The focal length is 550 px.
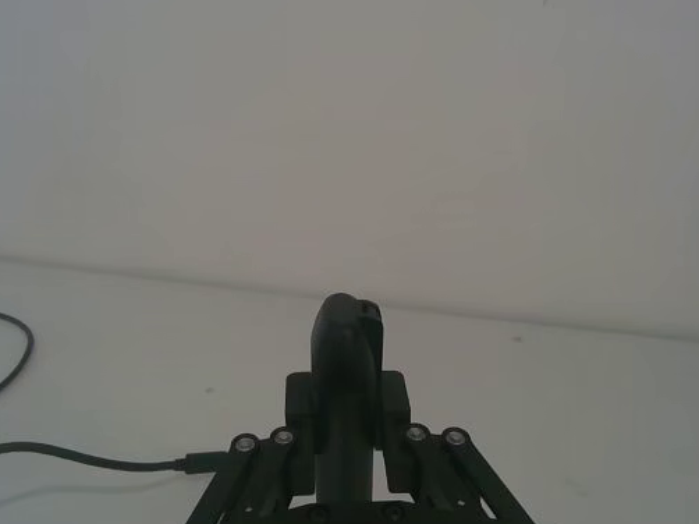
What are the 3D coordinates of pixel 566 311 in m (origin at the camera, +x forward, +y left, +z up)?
(0.606, -0.236, -0.054)

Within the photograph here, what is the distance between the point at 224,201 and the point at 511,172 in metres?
0.293

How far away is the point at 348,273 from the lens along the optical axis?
1.993ft

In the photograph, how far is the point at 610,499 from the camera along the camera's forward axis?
1.225 ft

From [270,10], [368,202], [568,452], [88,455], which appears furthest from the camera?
[368,202]

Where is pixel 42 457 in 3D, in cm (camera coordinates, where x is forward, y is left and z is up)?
(34.6, 20.3, -12.9)

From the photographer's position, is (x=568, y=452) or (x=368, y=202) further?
(x=368, y=202)

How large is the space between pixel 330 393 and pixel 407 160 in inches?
16.55

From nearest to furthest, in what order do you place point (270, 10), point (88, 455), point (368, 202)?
point (88, 455) < point (270, 10) < point (368, 202)

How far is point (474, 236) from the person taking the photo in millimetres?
578

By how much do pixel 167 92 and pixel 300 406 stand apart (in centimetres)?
45.9

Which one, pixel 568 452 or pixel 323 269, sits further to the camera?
pixel 323 269

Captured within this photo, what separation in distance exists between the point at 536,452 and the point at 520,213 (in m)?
0.249

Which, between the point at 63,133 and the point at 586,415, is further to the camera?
the point at 63,133

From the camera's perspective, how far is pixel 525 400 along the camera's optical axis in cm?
46.0

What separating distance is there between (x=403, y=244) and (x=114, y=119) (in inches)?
12.72

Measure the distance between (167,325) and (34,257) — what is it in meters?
0.237

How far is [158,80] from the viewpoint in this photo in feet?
1.722

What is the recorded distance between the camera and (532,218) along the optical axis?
0.564m

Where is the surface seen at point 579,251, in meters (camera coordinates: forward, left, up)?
(0.572, -0.236, 0.011)

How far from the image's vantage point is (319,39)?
50.0 centimetres

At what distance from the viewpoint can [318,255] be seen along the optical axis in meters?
0.600

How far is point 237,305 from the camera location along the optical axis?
549 mm
